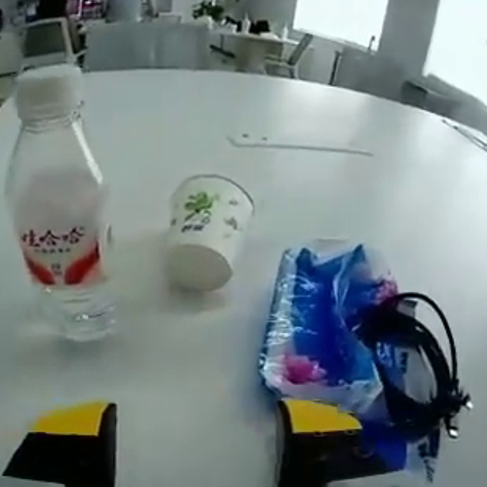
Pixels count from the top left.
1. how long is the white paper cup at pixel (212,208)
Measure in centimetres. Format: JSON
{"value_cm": 10.0}
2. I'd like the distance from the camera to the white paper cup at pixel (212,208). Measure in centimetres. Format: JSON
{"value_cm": 25.6}
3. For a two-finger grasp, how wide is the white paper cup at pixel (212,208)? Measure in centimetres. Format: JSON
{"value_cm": 5.7}
